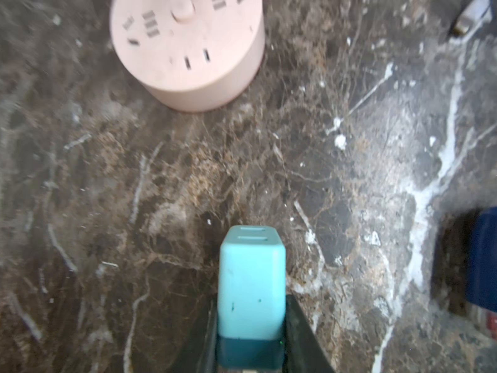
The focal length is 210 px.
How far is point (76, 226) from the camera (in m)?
0.160
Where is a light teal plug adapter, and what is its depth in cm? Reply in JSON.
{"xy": [252, 263], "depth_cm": 7.8}
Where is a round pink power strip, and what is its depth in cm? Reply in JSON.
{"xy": [188, 45], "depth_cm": 13.0}
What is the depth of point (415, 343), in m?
0.128
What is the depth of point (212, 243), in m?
0.147
